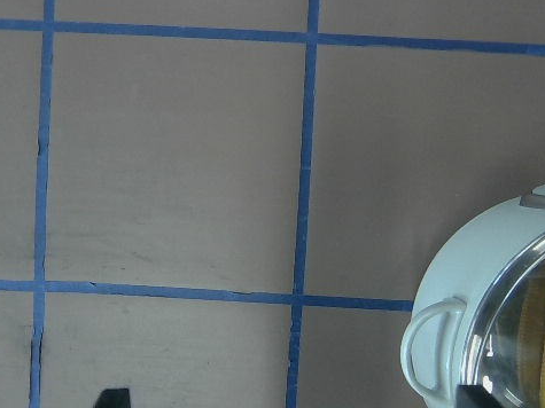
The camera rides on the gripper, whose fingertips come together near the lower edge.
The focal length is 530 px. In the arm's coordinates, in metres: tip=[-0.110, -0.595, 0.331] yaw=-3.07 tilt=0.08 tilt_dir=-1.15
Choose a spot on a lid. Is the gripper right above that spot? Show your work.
Lid: pixel (538, 340)
Going straight down, the gripper lands at: (271, 258)
Gap right in the picture ≈ 0.224 m
Gap up in the picture ≈ -0.065 m
Picture right, in the arm's axes = (cos(yaw), sin(yaw)) = (cos(-3.07), sin(-3.07)) = (-0.997, -0.072)
Picture up, in the arm's axes = (-sin(yaw), cos(yaw)) = (0.072, -0.997)
Move = gap right * picture right + gap up * picture up = 0.224 * (-0.997, -0.072) + (-0.065) * (0.072, -0.997) = (-0.228, 0.049) m
Goal = tip + move = (-0.110, -0.595) + (-0.228, 0.049) = (-0.338, -0.546) m
Length of the move = sqrt((-0.228)^2 + 0.049^2) = 0.233 m
Lined up (within 0.02 m)? 0.233 >= 0.02, so no
